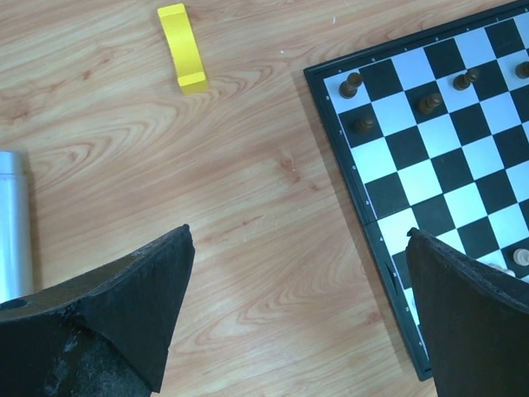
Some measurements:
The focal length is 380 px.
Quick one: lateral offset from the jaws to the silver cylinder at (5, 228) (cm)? left by 24.6
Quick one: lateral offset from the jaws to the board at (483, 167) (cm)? right by 18.0
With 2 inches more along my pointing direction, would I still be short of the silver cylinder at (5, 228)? Yes.
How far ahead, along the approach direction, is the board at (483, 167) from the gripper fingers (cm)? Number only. 17.2
